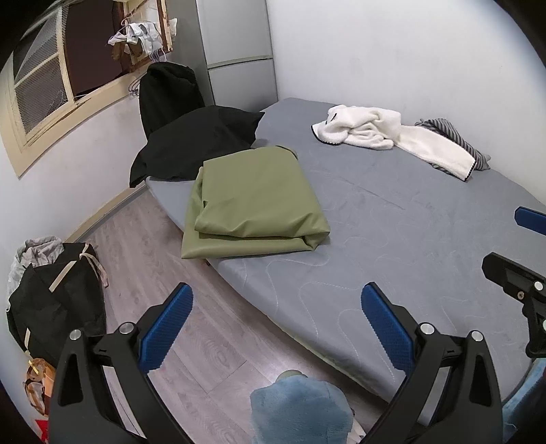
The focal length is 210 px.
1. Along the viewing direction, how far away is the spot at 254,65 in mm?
1040
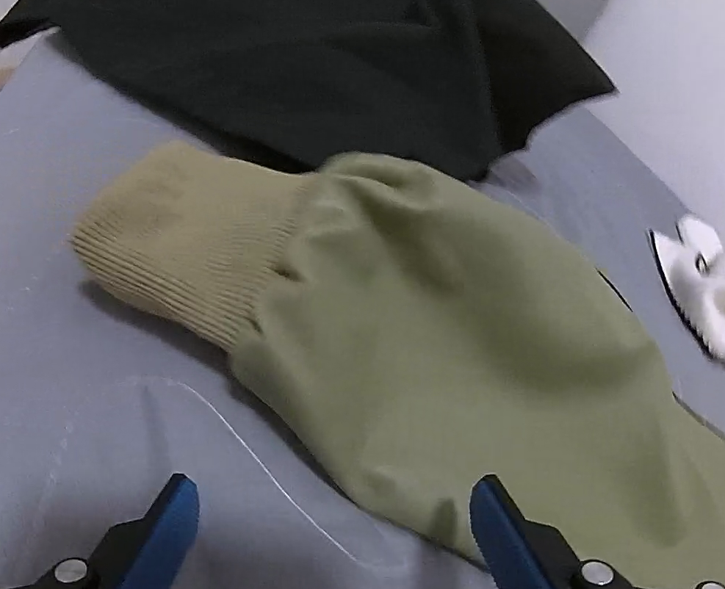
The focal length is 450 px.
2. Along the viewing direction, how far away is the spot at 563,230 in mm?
377
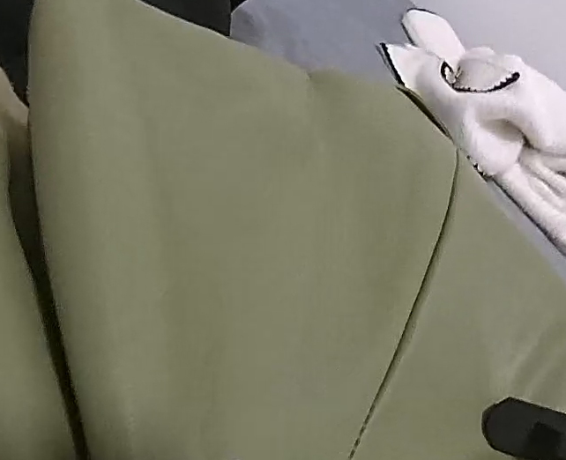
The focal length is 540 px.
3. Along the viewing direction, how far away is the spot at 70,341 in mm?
90
